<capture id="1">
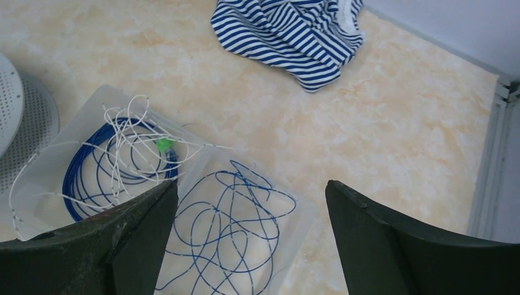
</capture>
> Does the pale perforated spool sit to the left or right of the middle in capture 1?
Left.
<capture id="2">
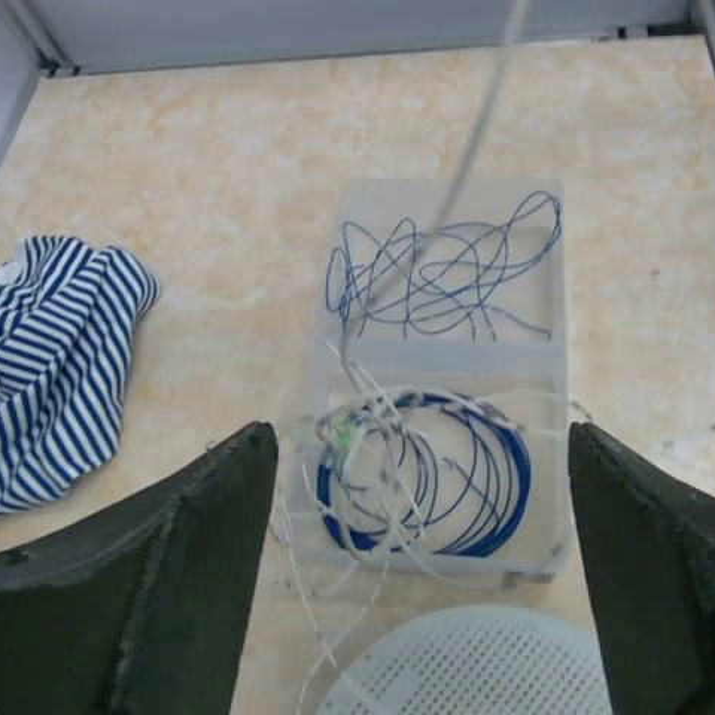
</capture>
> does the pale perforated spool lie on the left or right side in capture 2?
Right.
